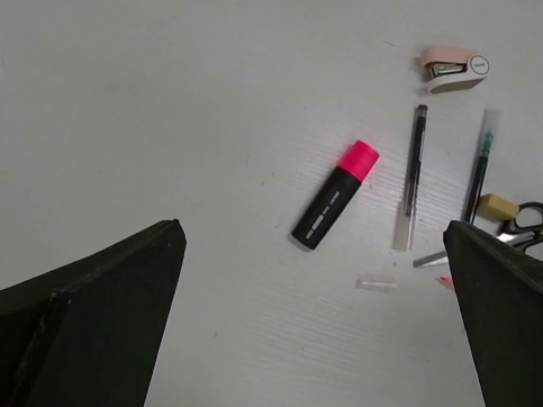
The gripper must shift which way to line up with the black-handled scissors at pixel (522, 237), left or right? right
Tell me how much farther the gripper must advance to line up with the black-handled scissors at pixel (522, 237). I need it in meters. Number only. 0.144
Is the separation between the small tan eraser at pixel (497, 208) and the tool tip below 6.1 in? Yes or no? no
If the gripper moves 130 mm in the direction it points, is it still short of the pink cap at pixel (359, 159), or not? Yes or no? yes
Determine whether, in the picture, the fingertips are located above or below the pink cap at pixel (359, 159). below
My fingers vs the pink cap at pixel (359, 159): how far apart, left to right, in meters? right by 0.031
